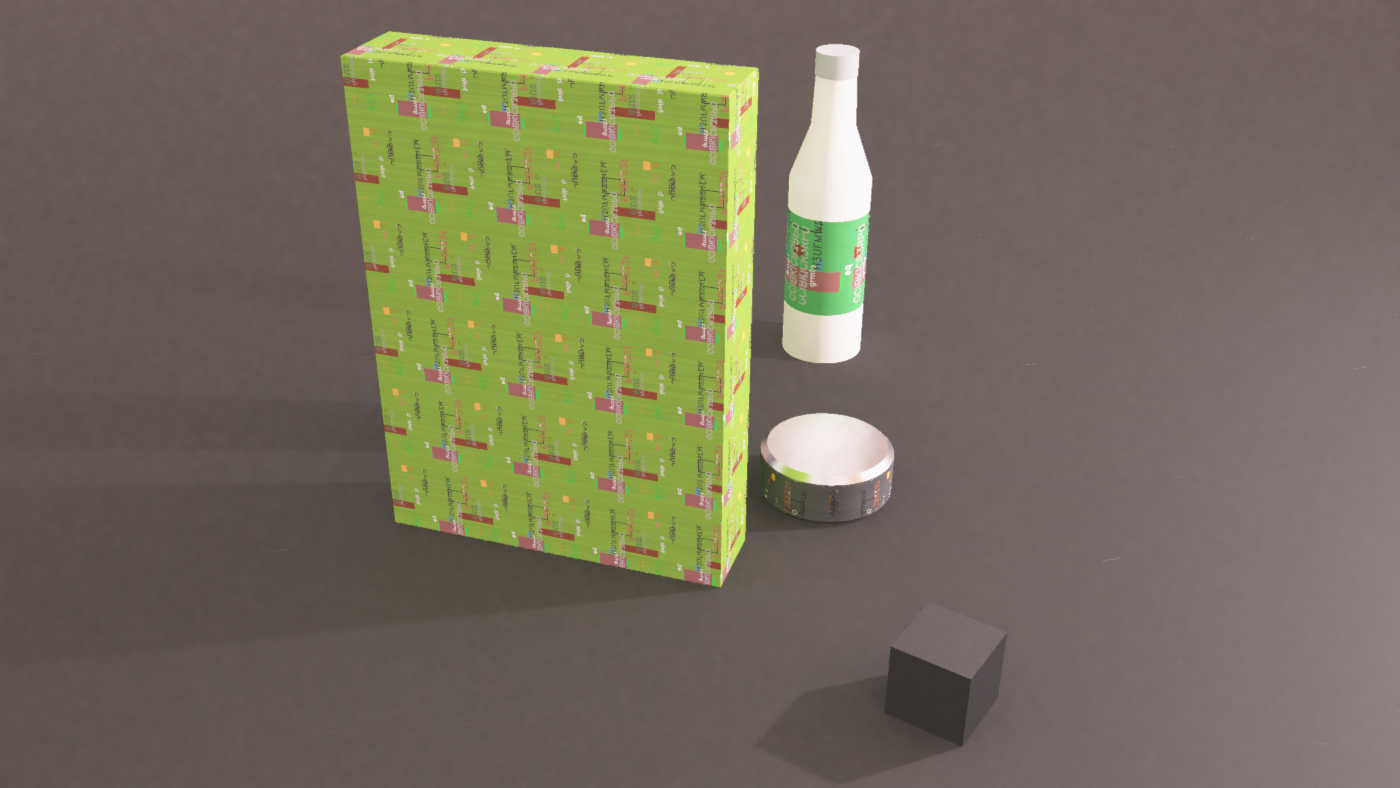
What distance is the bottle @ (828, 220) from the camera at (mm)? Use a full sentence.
The camera is separated from the bottle @ (828, 220) by 1009 millimetres.
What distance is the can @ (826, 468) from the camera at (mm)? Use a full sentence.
The camera is separated from the can @ (826, 468) by 870 millimetres.
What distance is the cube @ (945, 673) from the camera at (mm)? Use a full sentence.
The camera is separated from the cube @ (945, 673) by 693 millimetres.
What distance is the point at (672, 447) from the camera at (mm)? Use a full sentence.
The camera is separated from the point at (672, 447) by 783 millimetres.
